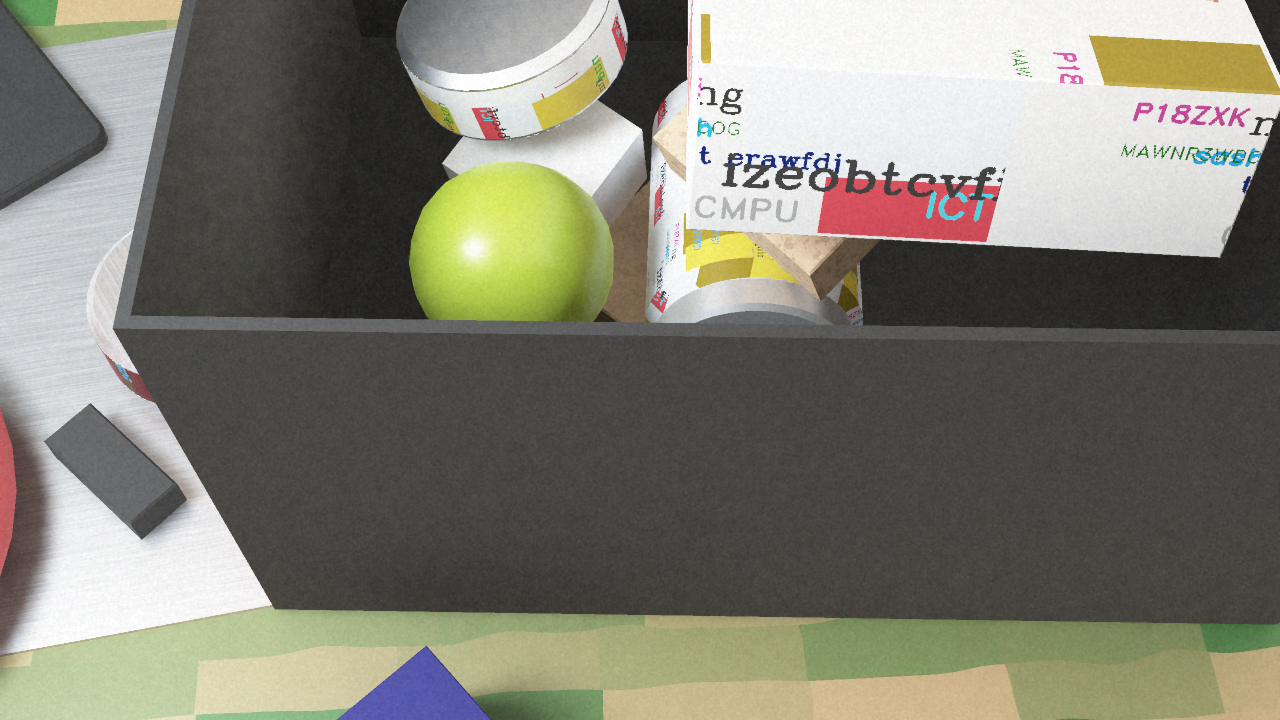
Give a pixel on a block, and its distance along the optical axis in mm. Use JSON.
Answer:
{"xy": [116, 471], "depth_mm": 636}

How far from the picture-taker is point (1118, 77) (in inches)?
17.46

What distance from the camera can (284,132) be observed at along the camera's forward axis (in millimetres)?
613

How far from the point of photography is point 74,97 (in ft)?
2.438

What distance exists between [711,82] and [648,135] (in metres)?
0.295

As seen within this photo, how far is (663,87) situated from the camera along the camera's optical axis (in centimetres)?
75.3

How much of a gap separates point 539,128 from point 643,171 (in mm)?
79

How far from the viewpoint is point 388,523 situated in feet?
1.799

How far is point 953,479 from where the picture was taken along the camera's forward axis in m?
0.509

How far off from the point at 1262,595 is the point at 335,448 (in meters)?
0.353

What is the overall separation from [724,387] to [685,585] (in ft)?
0.519

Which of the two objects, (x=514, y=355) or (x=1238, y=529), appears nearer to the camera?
(x=514, y=355)

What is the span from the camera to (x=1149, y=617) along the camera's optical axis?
0.617 metres

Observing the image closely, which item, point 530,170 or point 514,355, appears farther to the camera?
point 530,170

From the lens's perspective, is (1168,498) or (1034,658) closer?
(1168,498)

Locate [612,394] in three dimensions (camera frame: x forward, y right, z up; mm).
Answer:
(462, -8, -10)

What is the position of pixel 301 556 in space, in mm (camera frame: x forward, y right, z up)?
(576, -125, -73)

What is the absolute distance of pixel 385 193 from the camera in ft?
2.368
